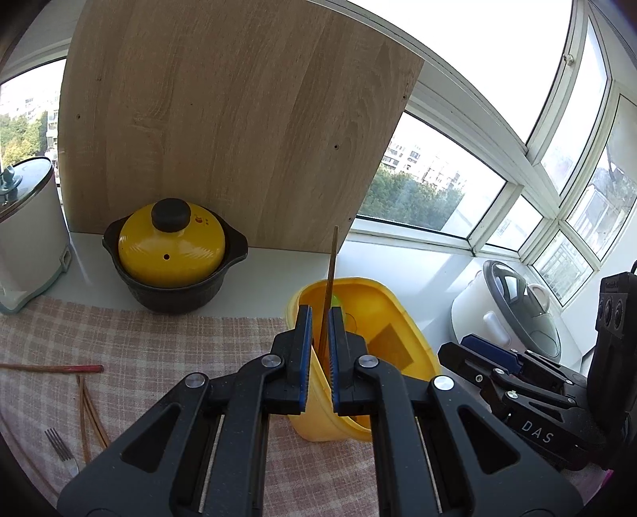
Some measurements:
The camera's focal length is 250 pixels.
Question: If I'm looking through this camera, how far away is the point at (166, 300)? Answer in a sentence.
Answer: In this image, the depth of the point at (166, 300) is roughly 23.2 cm.

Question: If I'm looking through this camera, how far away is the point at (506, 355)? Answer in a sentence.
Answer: In this image, the depth of the point at (506, 355) is roughly 13.7 cm.

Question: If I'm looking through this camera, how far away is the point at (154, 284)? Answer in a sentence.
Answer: In this image, the depth of the point at (154, 284) is roughly 22.0 cm.

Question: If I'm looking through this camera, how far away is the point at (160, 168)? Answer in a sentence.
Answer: In this image, the depth of the point at (160, 168) is roughly 28.5 cm.

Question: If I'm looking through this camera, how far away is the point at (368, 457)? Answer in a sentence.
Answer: In this image, the depth of the point at (368, 457) is roughly 21.5 cm.

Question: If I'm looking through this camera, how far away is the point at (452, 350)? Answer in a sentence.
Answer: In this image, the depth of the point at (452, 350) is roughly 14.3 cm.

